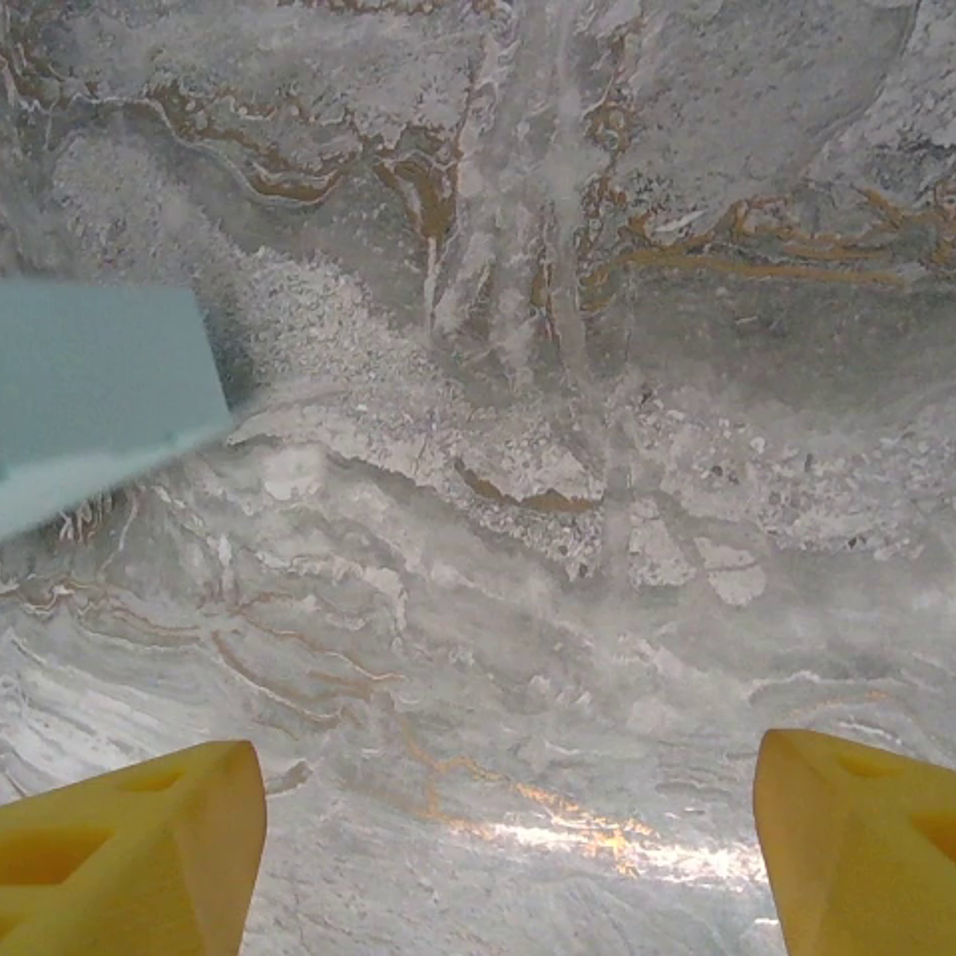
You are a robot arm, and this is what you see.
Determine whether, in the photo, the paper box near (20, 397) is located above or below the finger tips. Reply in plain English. The paper box near (20, 397) appears above the finger tips in the photo.
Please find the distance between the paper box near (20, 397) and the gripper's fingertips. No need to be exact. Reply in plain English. About 5 inches.
